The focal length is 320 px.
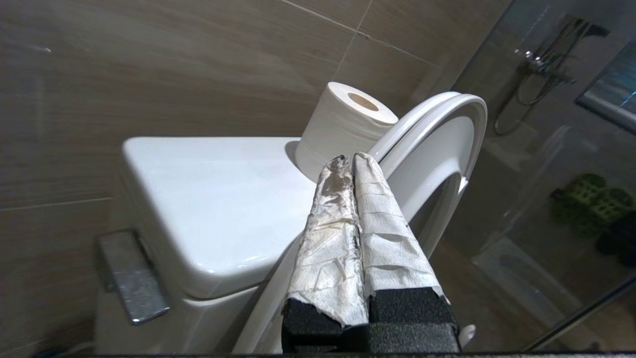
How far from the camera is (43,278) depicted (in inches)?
17.95

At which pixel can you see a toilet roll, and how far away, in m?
(346,124), 0.349 m

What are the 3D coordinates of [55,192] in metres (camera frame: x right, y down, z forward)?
(-0.328, 0.013, 0.395)

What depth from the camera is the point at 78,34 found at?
333mm

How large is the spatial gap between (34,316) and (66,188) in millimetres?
247

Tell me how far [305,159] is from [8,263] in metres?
0.41

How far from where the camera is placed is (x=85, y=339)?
0.59 m

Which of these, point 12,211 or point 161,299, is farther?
point 12,211

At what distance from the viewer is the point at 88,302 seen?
1.769ft

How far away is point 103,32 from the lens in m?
0.34

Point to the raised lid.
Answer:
(437,139)

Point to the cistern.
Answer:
(213, 199)

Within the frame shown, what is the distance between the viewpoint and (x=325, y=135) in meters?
0.36

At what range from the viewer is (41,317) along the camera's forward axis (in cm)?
49.7

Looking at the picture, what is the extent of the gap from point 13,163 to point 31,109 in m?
0.07

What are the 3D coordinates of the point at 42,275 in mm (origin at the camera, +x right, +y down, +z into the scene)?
(-395, 133, 454)

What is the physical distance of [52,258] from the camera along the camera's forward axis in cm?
44.6

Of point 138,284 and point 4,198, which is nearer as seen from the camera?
point 138,284

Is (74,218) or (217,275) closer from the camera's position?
(217,275)

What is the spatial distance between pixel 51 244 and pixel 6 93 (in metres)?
0.21
